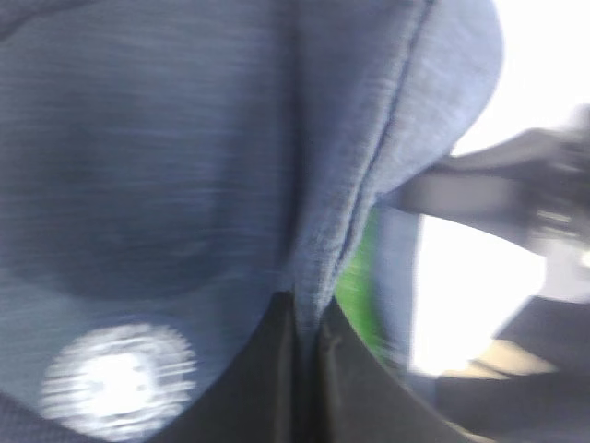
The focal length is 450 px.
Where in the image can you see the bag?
(183, 167)

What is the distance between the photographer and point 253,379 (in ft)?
0.26

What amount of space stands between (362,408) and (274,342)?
0.03 meters

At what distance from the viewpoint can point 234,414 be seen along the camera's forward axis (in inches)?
2.65

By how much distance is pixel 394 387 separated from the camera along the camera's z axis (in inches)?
3.01

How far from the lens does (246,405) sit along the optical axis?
2.76 inches

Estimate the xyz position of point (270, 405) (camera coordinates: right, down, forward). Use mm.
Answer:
(-4, 31, 70)

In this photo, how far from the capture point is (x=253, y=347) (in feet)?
0.29

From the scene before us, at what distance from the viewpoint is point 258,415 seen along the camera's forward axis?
67 mm

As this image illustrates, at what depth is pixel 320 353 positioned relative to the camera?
8.8cm

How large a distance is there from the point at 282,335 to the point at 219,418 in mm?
28

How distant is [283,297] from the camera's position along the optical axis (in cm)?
11.2

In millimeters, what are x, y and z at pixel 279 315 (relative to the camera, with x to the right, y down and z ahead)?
(-3, 24, 101)
